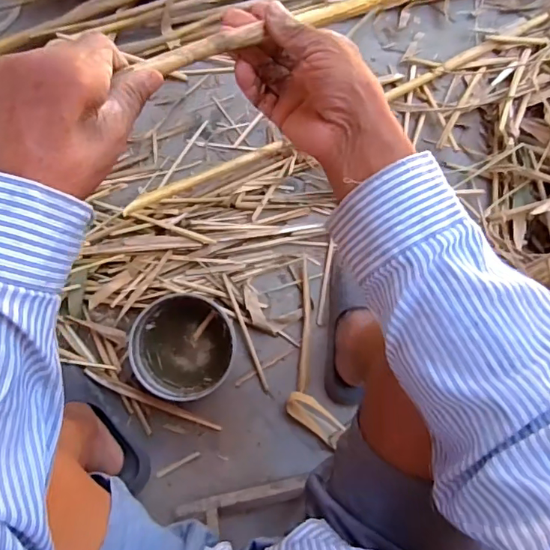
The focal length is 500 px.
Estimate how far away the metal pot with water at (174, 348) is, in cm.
79.1
